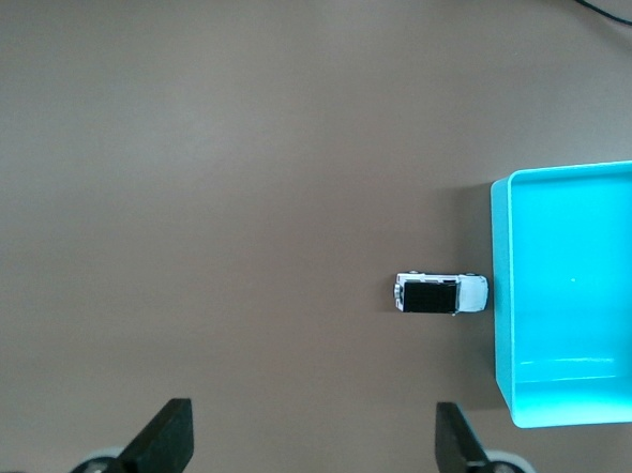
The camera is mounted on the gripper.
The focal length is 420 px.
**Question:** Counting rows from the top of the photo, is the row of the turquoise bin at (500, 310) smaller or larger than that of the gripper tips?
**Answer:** Smaller

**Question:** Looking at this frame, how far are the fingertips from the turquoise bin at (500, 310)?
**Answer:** 439 mm

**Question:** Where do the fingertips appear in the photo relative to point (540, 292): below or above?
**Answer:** Below

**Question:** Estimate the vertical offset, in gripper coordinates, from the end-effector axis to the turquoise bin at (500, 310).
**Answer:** Down by 54 mm

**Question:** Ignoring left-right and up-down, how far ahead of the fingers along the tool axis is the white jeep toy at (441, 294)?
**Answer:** 386 mm

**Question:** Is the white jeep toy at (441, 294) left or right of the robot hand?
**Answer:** Right

